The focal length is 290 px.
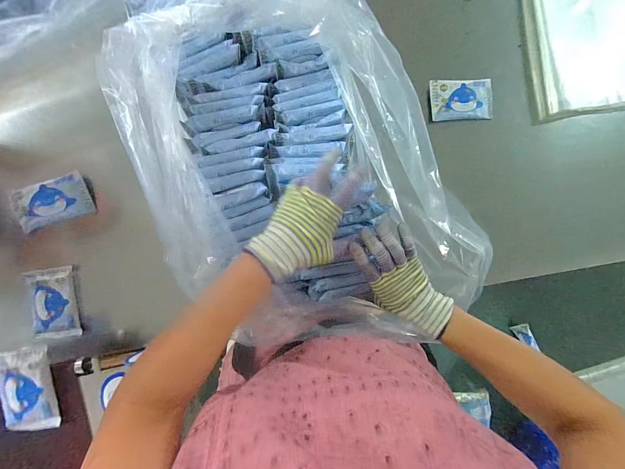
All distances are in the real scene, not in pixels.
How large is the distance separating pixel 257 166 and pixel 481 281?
373 mm

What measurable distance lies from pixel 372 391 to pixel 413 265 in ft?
0.664

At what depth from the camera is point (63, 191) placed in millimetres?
556

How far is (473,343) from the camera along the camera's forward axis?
1.253 feet

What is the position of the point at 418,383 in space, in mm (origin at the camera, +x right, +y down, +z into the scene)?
(95, 134, 258)

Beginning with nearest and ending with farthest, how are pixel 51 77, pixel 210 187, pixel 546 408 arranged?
pixel 546 408 → pixel 210 187 → pixel 51 77

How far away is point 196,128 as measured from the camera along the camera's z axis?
0.463 meters

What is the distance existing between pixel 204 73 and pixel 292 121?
6.20 inches

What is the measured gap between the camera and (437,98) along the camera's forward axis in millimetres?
622

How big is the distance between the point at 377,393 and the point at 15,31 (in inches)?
31.15

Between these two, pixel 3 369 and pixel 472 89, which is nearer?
pixel 3 369

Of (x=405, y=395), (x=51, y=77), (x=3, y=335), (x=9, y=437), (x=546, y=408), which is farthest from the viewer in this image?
(x=3, y=335)

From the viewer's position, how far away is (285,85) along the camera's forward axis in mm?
473

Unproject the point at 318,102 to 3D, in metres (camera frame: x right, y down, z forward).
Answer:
(0.010, -0.218, 0.476)

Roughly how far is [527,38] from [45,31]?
0.967m

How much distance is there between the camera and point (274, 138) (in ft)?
1.550

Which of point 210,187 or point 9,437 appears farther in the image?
point 9,437

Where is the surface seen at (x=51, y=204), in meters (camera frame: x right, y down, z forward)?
(-0.500, -0.058, 0.553)

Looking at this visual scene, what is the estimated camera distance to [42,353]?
48.3 centimetres

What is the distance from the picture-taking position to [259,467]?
19.3 cm

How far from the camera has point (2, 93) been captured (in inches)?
22.35

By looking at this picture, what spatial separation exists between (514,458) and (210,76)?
57.7cm
